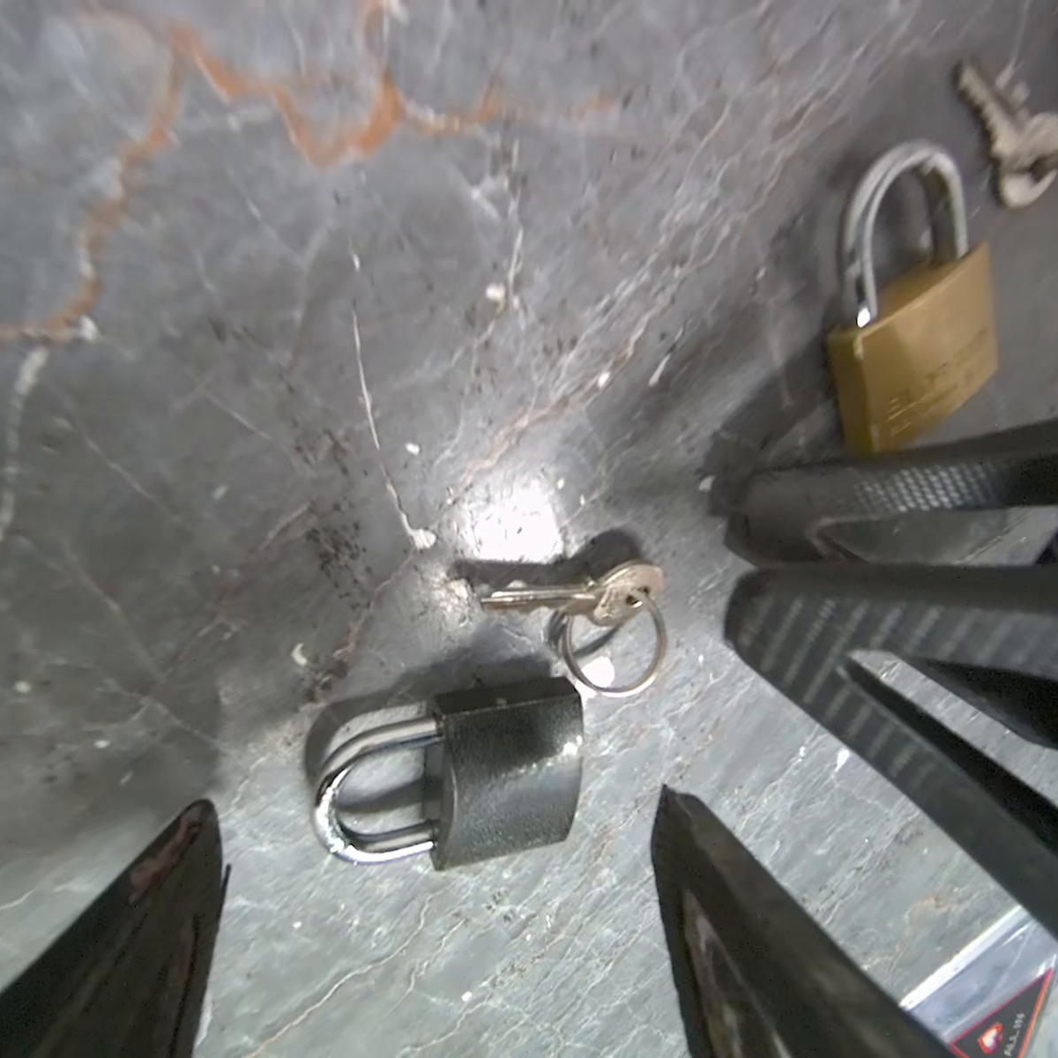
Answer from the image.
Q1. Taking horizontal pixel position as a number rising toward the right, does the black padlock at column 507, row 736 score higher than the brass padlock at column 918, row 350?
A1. No.

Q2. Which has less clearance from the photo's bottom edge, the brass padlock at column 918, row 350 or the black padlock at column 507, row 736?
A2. The black padlock.

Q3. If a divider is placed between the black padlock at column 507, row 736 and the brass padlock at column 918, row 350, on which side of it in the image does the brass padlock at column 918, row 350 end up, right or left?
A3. Right.

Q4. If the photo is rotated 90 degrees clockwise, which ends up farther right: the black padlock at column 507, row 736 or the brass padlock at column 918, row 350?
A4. The brass padlock.

